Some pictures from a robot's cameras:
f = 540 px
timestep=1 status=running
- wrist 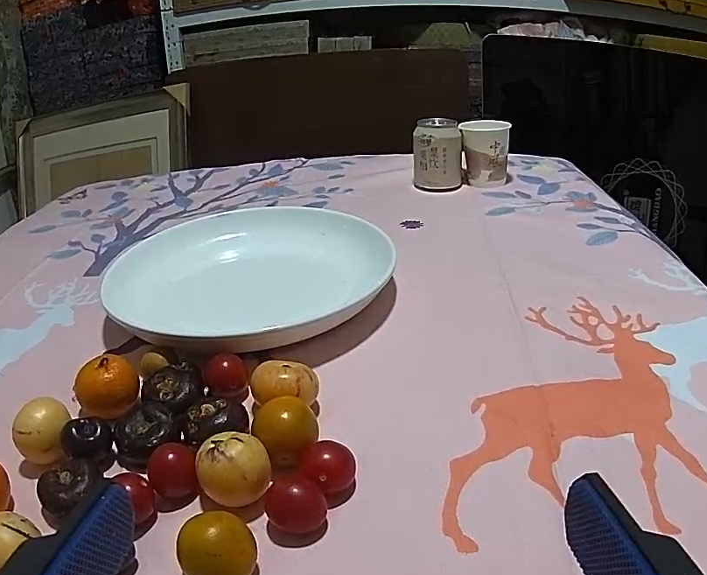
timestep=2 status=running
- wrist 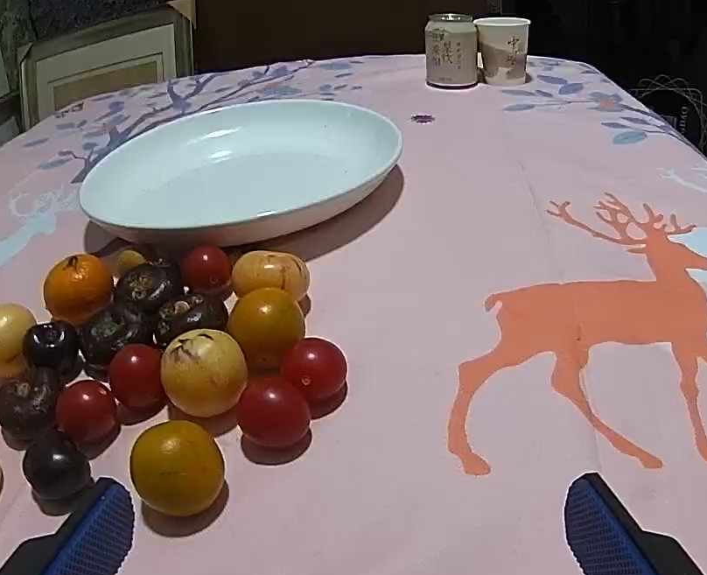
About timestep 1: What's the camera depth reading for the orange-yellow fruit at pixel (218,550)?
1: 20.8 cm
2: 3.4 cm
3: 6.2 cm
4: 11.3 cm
1: 20.8 cm
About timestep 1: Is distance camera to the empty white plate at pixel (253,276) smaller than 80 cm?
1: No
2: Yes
2: Yes
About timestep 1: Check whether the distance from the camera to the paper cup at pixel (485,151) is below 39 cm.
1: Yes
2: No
2: No
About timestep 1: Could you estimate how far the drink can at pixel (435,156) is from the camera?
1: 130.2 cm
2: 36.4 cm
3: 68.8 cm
3: 68.8 cm
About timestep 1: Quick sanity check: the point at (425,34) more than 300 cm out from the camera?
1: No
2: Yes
1: No
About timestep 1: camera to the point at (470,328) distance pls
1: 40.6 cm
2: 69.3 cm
1: 40.6 cm
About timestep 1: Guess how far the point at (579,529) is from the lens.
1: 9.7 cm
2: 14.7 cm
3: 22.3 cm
1: 9.7 cm
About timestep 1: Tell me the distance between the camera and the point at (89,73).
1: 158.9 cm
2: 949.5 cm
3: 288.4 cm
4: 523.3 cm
1: 158.9 cm
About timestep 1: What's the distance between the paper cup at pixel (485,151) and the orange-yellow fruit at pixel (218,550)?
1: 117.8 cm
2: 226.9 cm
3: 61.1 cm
3: 61.1 cm
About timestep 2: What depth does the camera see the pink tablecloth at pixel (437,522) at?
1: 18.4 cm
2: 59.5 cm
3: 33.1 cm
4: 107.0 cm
1: 18.4 cm
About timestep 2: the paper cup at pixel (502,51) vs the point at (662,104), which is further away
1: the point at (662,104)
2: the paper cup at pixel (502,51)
1: the point at (662,104)
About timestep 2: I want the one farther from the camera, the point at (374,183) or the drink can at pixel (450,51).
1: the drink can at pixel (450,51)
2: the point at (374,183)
1: the drink can at pixel (450,51)
